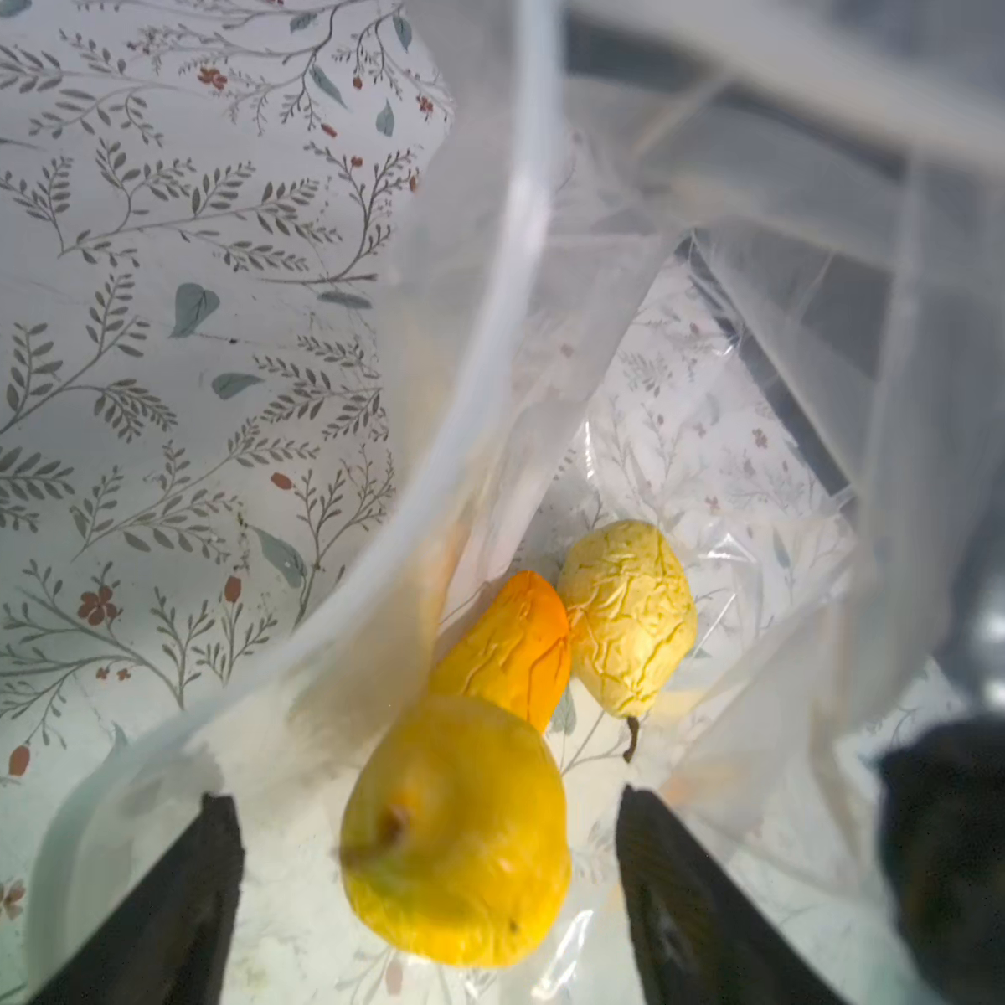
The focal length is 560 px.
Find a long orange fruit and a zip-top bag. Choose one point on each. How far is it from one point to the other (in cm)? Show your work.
Long orange fruit: pixel (510, 651), depth ≈ 22.7 cm
Zip-top bag: pixel (749, 453), depth ≈ 42.4 cm
Gap in the image plane ≈ 22.6 cm
Depth gap = 42.4 - 22.7 = 19.7 cm
Total distance = sqrt(gap in the image plane^2 + depth gap^2) = sqrt(22.6^2 + 19.7^2) = 30.0 cm
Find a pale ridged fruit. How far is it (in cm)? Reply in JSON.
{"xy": [627, 610], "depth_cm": 25.3}
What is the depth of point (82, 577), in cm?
20.9
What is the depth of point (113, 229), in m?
0.258
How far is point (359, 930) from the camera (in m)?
0.213
